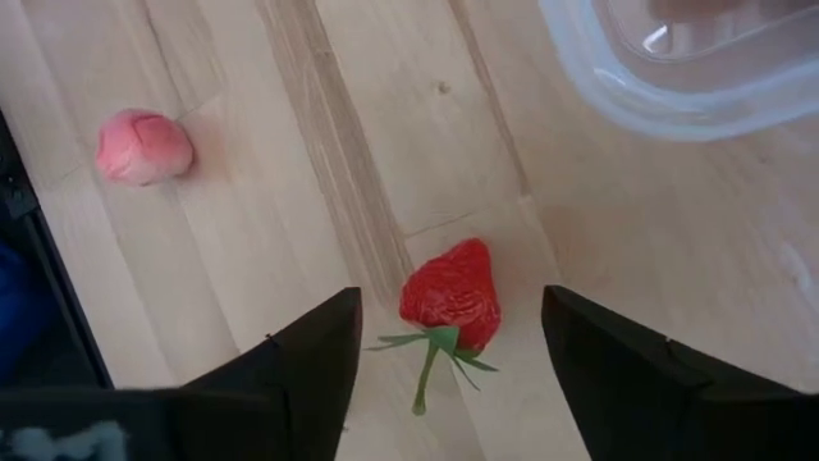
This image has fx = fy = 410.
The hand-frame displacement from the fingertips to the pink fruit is 11.0 centimeters to the left, 3.3 centimeters up and 5.6 centimeters forward.
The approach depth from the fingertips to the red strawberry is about 0.8 centimeters.
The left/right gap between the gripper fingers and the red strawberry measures 0.1 centimeters to the right.
